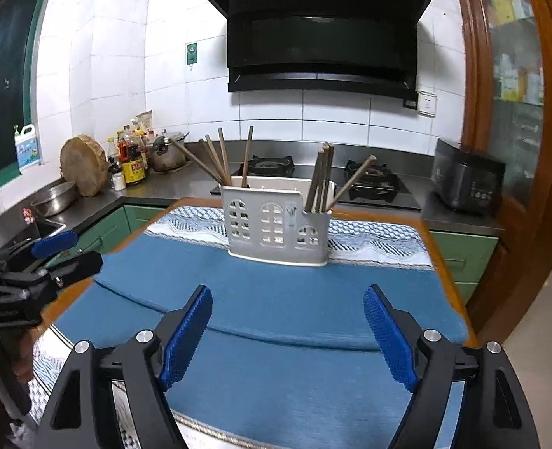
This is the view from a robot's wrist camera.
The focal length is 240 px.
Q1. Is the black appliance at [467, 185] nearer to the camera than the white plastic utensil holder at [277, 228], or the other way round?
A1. the white plastic utensil holder

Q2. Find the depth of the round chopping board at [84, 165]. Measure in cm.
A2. 82.6 centimeters

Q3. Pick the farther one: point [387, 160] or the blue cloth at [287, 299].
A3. point [387, 160]

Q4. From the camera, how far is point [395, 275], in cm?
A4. 39.0 centimeters

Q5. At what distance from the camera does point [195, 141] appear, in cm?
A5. 126.5 centimeters

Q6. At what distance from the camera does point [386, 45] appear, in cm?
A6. 74.6 centimeters

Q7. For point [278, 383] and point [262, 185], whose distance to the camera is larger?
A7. point [262, 185]

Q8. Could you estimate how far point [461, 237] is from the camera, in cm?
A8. 62.9 centimeters

